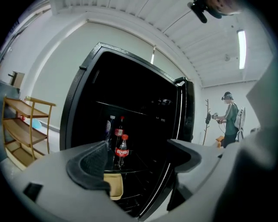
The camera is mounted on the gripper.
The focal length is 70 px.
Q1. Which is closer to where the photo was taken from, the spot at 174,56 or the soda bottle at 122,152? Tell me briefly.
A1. The soda bottle at 122,152 is in front.

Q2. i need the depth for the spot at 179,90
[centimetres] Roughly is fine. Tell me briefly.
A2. Roughly 26 centimetres.

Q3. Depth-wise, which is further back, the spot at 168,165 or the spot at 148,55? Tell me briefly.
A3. The spot at 148,55, I'd say.

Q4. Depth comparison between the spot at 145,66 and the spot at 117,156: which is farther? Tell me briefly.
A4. The more distant is the spot at 117,156.

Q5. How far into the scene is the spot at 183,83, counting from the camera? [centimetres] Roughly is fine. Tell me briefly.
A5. The camera is 25 centimetres from the spot at 183,83.

